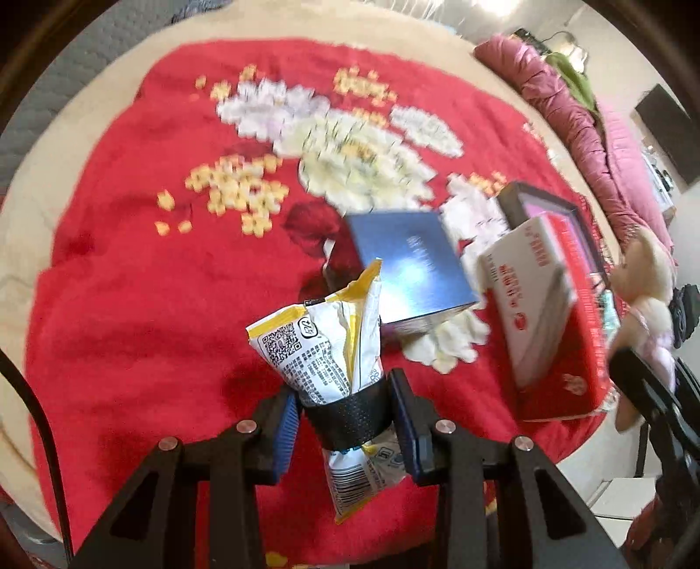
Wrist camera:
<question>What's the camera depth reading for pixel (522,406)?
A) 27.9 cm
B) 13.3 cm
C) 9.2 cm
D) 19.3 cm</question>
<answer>D) 19.3 cm</answer>
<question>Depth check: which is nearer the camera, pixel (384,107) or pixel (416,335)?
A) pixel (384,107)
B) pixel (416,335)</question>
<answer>B) pixel (416,335)</answer>
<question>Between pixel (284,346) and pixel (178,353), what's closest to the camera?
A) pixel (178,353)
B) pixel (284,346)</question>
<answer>B) pixel (284,346)</answer>
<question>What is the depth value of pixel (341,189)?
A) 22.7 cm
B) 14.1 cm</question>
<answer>A) 22.7 cm</answer>
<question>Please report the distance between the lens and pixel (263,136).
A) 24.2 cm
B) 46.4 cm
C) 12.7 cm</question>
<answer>A) 24.2 cm</answer>
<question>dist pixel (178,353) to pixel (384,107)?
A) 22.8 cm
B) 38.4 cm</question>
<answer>B) 38.4 cm</answer>
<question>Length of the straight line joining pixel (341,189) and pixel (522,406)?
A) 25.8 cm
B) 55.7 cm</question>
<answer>A) 25.8 cm</answer>
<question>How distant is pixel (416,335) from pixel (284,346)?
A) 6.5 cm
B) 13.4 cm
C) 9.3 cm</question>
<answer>B) 13.4 cm</answer>
